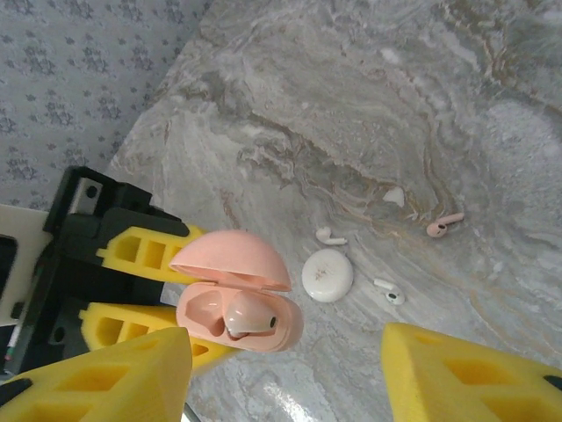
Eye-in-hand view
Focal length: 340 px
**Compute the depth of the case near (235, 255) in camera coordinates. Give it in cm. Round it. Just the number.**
11

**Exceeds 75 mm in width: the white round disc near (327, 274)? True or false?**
false

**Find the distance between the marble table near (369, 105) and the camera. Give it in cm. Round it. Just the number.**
38

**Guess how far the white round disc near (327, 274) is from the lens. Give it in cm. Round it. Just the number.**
31

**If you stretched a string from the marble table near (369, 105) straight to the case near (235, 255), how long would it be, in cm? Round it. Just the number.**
32

